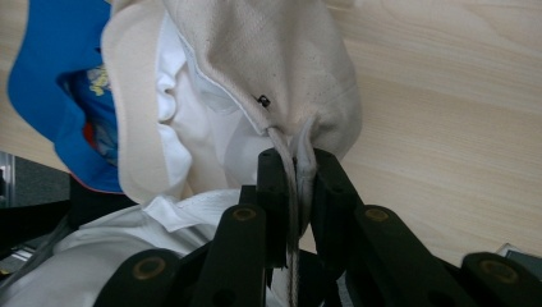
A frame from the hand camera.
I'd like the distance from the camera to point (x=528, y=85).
Around 23 cm.
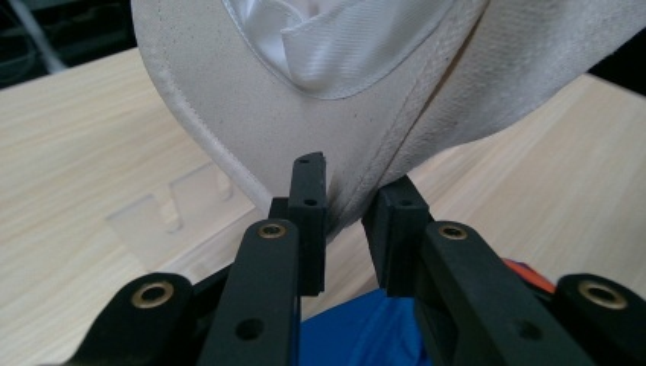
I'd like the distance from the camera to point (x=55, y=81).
Around 35 cm.
